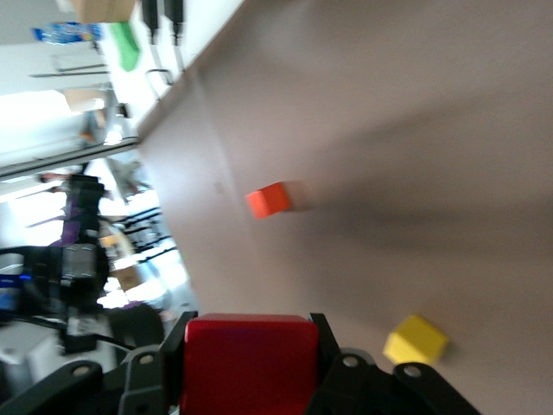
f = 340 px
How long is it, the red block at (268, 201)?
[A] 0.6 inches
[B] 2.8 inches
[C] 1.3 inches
B

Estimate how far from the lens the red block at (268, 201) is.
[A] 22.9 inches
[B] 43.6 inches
A

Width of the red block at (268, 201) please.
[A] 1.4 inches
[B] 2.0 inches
B

